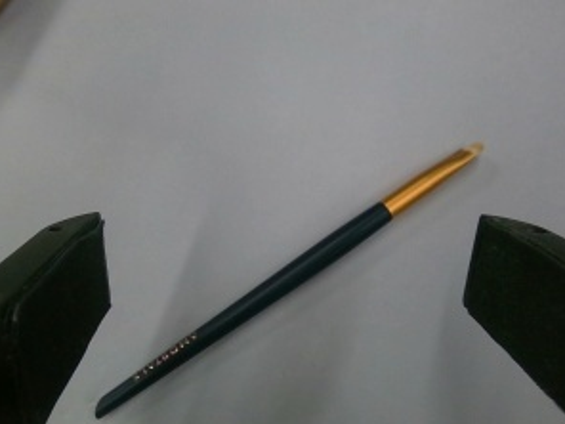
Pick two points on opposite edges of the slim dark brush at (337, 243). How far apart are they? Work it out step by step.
Real size ≈ 15.4 cm
Endpoints: (96, 415), (476, 145)
Size in the image = √((476 − 96)² + (415 − 145)²) = 466 px
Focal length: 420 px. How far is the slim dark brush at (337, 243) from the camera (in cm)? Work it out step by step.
Depth = focal length × real size ÷ size in the image = 420 × 15.4 ÷ 466 = 13.9 cm
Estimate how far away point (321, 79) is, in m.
0.16
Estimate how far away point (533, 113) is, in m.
0.15
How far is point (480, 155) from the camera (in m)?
0.14
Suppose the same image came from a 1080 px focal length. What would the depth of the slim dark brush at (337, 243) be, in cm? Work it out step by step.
Depth = focal length × real size ÷ size in the image = 1080 × 15.4 ÷ 466 = 35.7 cm
